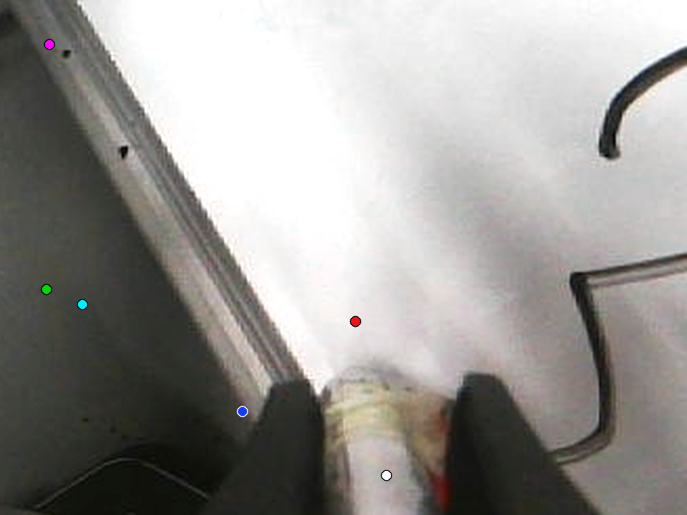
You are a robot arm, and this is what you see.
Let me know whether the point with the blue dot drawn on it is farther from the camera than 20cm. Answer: Yes.
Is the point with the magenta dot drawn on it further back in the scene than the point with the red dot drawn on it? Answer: Yes.
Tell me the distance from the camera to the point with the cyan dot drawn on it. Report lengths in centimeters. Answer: 103.2cm.
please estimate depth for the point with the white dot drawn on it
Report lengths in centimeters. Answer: 10.2cm.
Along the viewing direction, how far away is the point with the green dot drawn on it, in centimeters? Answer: 104.3cm.
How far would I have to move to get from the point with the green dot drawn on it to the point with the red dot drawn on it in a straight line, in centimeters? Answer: 87.3cm.
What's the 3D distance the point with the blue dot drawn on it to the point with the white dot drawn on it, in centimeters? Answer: 14.6cm.
